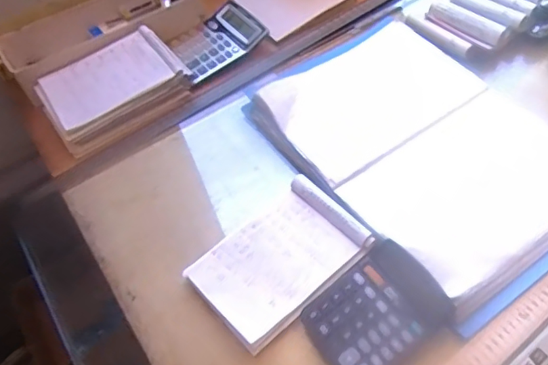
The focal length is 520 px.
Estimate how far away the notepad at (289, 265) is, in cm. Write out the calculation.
Endpoints: (217, 314), (338, 203)
Physical size ≈ 20.1 cm
Size in the image = sqrt((338 - 217)^2 + (314 - 203)^2) = 164 px
Depth = focal length * physical size / size in the image = 520 * 20.1 / 164 = 63.7 cm
